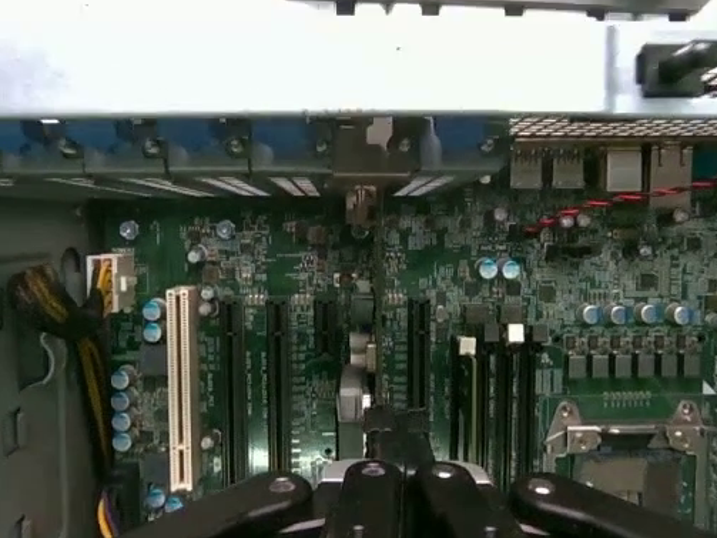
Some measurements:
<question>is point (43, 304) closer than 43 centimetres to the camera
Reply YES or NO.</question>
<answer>YES</answer>
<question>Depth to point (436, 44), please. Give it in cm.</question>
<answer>9.4</answer>
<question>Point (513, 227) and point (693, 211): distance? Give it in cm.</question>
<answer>8.3</answer>
